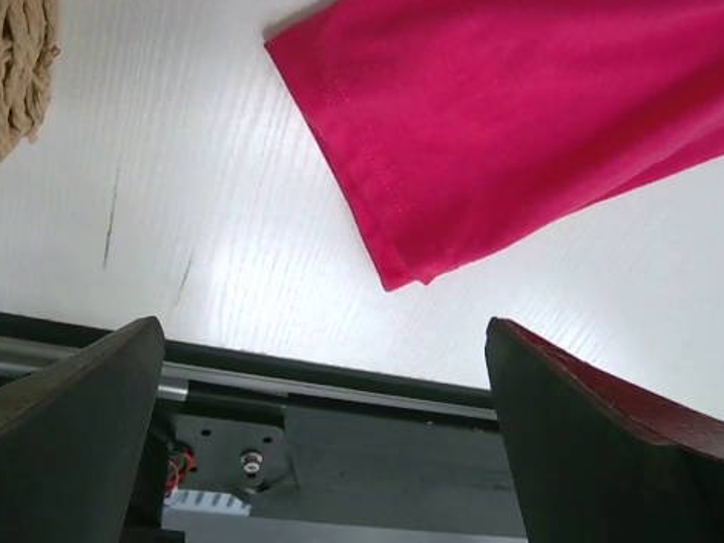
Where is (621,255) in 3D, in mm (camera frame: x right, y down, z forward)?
(143, -9, 339)

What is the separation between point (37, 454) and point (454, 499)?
42.6 centimetres

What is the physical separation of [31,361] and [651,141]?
0.326 m

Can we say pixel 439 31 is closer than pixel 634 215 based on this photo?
Yes

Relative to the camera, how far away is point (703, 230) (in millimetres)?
337

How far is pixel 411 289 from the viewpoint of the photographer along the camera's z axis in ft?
1.095

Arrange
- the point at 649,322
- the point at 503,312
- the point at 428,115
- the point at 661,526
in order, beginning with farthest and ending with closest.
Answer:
the point at 649,322 → the point at 503,312 → the point at 428,115 → the point at 661,526

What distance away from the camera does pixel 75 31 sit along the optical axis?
0.735 feet

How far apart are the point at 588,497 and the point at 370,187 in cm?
20.0

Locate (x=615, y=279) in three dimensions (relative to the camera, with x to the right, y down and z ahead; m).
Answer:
(0.145, 0.005, 0.351)

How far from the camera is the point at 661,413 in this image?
89mm

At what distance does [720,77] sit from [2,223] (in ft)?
1.065

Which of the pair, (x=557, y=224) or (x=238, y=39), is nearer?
(x=238, y=39)

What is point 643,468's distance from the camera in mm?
77

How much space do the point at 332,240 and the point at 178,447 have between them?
0.187 metres

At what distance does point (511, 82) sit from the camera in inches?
9.89

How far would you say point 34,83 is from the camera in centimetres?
21.2

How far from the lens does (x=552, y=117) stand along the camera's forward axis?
264mm

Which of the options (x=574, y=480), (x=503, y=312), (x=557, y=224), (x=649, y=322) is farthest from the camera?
(x=649, y=322)

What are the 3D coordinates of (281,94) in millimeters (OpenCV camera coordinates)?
(-34, -76, 253)

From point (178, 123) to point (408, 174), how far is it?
0.343ft

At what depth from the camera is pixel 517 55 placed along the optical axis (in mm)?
243

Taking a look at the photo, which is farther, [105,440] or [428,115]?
[428,115]
